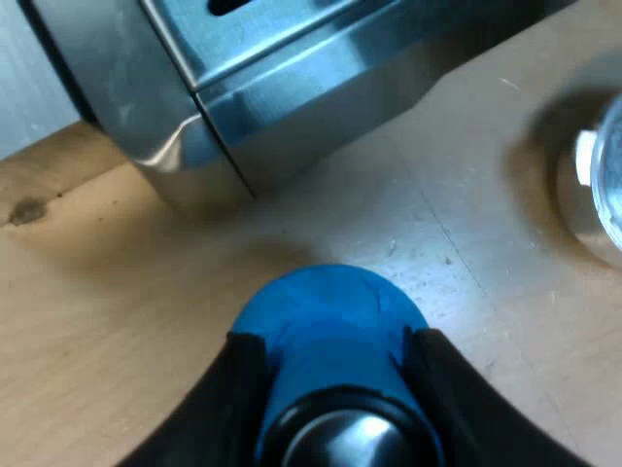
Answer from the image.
From the lens, the blue tamper at pixel x=326, y=298 is about 12.7 cm away.
Between point x=467, y=445 and the holder at pixel x=604, y=174, the greater distance from the camera belongs to the holder at pixel x=604, y=174.
A string stretched from the blue tamper at pixel x=326, y=298 to point x=455, y=397 would measure 4.3 cm.
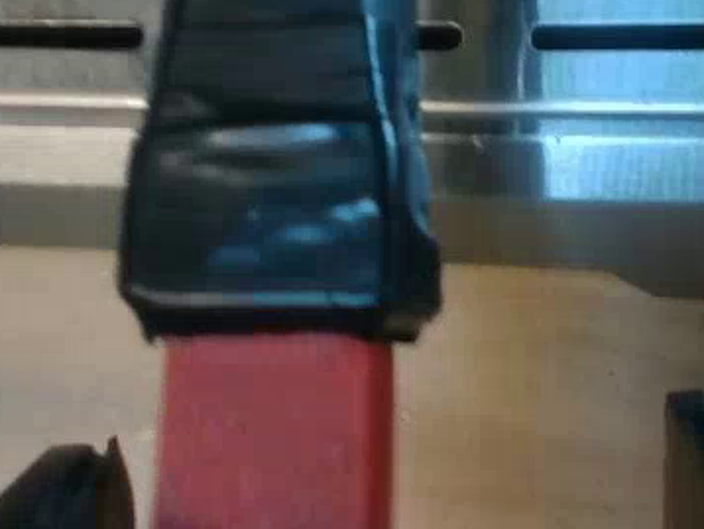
From the lens, the holder at pixel x=290, y=20 is about 10.6 cm away.
Between point x=305, y=54 and point x=504, y=360, the greater distance from the camera belongs to point x=504, y=360.
A string stretched from point x=305, y=54 to the holder at pixel x=290, y=20 would measure 0.4 cm.
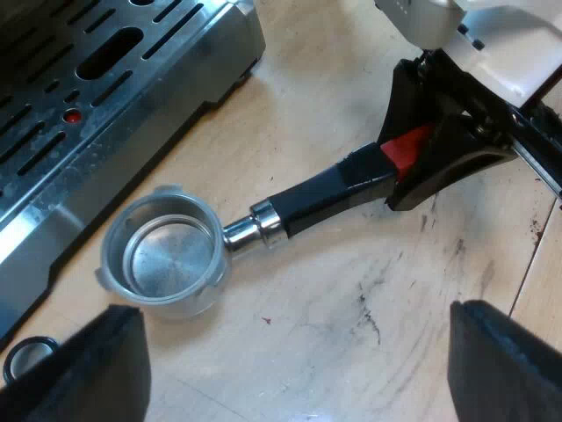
From the lens, point x=455, y=100 is about 27.2 cm away.
A string stretched from the wooden table at pixel x=369, y=299 to the metal holder at pixel x=167, y=255 would measure 12.4 cm.
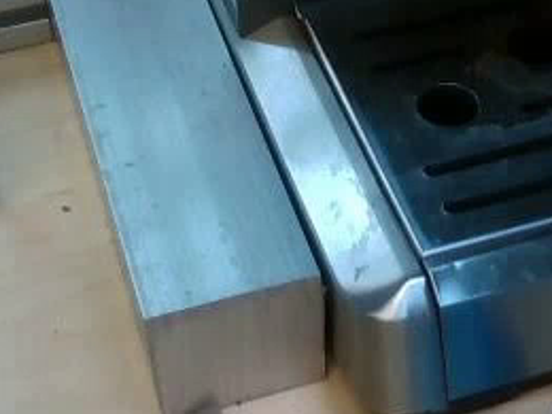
From the lens, point x=480, y=391 is about 36.7 cm away.
A string stretched from point x=480, y=391 to point x=187, y=353 would measure 8.5 cm.
